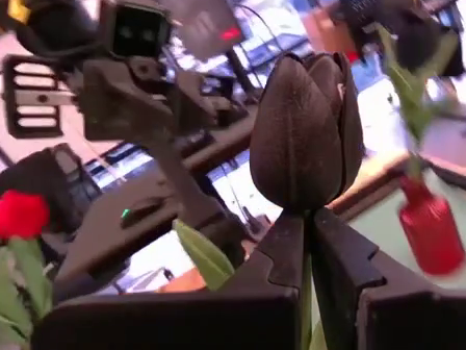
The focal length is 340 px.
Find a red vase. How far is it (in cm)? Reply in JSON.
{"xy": [425, 214], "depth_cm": 37.8}
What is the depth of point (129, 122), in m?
0.242
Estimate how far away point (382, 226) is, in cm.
52.0
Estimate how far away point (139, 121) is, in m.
0.238
